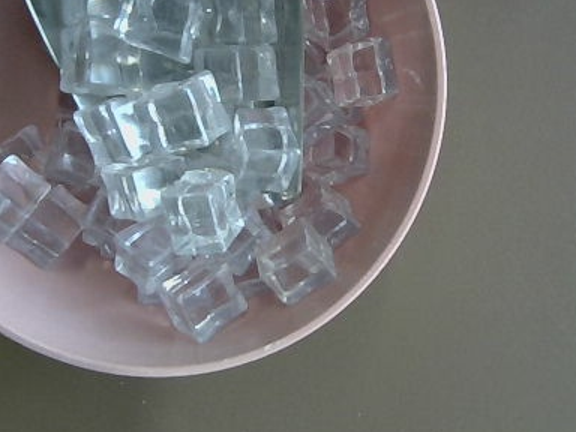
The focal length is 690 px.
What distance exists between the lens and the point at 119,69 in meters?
0.24

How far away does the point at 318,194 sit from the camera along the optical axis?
27.5cm

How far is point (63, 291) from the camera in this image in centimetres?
28.1

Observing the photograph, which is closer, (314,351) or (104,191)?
(104,191)

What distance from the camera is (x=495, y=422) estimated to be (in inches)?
13.68

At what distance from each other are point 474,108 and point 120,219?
0.17 m

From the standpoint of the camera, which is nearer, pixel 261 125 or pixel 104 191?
pixel 261 125

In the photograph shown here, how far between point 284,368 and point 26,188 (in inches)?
5.94

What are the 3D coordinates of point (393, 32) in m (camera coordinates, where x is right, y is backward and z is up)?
(0.041, -0.262, 0.071)

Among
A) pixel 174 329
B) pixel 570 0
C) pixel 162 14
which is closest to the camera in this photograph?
pixel 162 14

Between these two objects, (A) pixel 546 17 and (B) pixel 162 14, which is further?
(A) pixel 546 17

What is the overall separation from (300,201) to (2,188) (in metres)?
0.12

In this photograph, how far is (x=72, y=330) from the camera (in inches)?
10.29

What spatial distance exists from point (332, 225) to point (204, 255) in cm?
5.0

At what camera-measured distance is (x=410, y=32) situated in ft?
0.82

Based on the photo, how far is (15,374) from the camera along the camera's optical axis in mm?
351

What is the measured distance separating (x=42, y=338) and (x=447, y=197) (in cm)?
18.9

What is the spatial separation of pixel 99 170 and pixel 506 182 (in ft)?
0.62

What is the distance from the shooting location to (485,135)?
0.33 metres

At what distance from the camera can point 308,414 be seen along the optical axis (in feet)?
1.15

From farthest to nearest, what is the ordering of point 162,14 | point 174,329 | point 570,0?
point 570,0
point 174,329
point 162,14

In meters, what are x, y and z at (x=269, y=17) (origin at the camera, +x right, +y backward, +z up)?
(-0.007, -0.238, 0.069)

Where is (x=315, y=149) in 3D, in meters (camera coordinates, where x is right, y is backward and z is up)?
(0.011, -0.284, 0.028)
